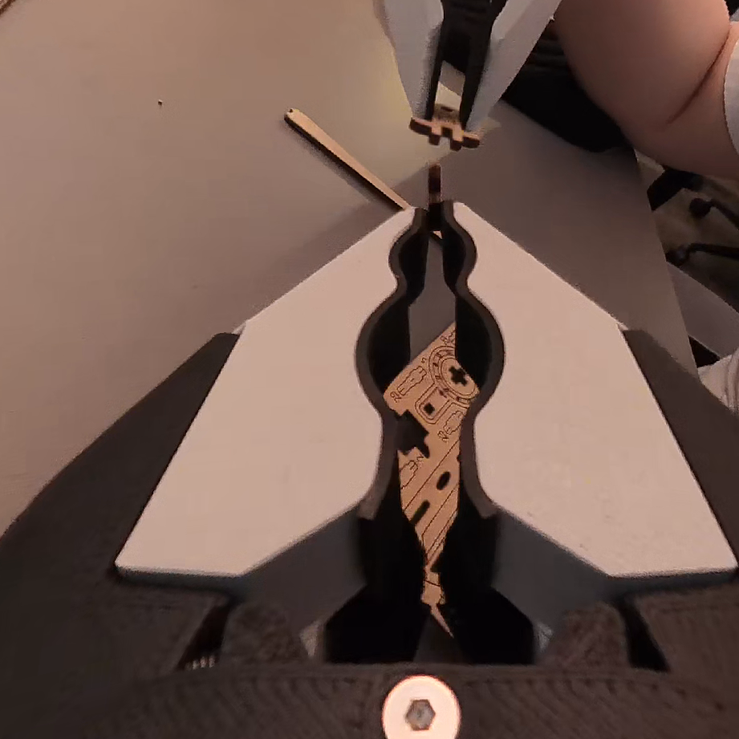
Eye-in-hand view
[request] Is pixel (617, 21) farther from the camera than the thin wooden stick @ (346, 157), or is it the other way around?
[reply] pixel (617, 21)
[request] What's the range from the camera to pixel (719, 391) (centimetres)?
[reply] 41.3
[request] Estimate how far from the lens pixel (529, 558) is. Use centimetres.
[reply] 7.1
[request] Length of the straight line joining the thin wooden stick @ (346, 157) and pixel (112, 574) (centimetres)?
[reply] 23.0
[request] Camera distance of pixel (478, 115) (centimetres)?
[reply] 16.6
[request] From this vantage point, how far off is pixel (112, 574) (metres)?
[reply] 0.072
